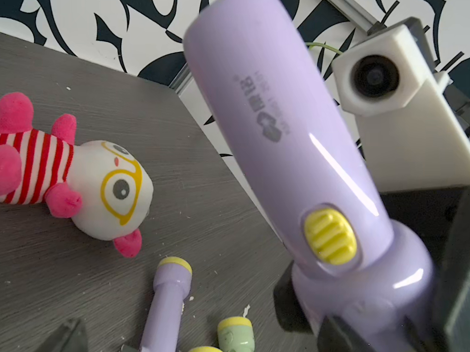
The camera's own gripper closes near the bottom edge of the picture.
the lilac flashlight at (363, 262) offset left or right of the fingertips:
Right 5 cm
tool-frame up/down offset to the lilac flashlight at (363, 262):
Up 2 cm
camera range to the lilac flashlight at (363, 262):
9 cm
